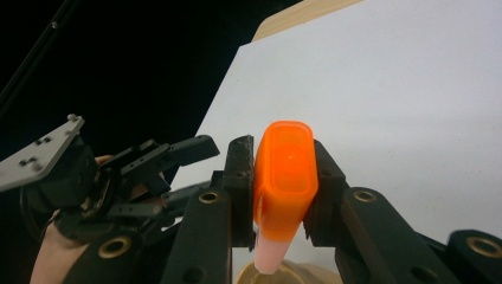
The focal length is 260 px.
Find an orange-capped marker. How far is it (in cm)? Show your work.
Location: (284, 165)
Edges: (253, 197), (313, 197)
Apparent size = 313 - 253 = 60 px
True size ≈ 1.7 cm
Depth = focal length × true size / apparent size = 260 × 1.7 / 60 = 7.4 cm
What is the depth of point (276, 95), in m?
0.401
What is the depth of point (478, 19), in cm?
22.2
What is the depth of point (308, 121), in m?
0.323
